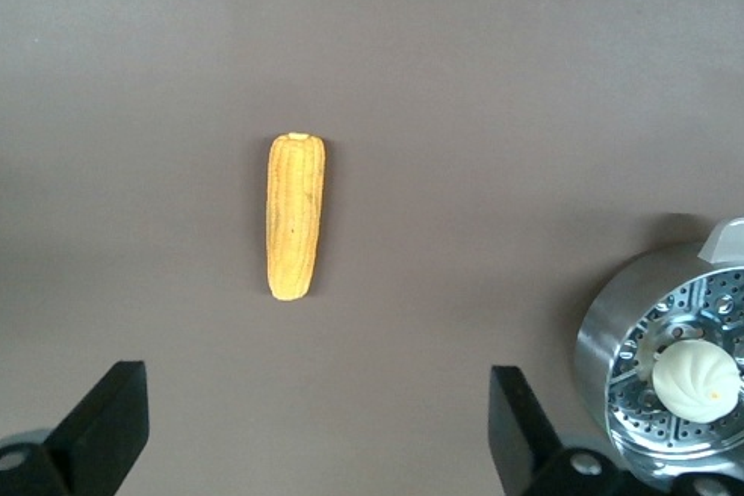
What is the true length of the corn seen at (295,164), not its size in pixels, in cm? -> 15.3
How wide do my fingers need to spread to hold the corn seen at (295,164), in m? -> 0.047
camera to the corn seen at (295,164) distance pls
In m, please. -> 0.518
